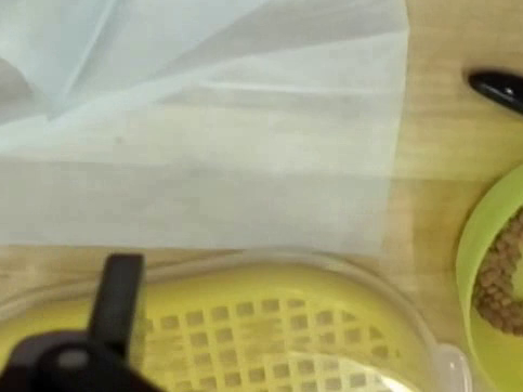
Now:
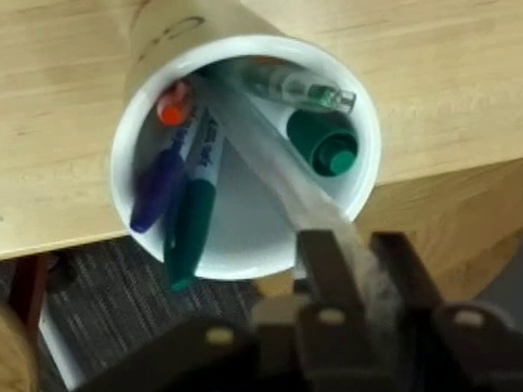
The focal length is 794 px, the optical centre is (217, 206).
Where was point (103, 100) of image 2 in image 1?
out of view
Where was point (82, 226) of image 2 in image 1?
out of view
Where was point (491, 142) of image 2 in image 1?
out of view
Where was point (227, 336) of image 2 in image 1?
on the gripper
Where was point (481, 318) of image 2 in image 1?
on the gripper
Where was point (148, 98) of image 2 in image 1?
out of view
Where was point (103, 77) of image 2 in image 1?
out of view
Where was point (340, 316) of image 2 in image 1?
on the gripper
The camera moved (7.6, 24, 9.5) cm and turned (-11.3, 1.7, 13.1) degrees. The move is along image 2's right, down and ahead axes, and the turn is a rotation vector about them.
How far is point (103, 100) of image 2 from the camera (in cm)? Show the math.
In image 1: out of view, so can't triangulate
Depth by eye ≈ 38.6 cm
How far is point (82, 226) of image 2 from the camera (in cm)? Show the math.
In image 1: out of view, so can't triangulate
Depth by eye ≈ 41.8 cm
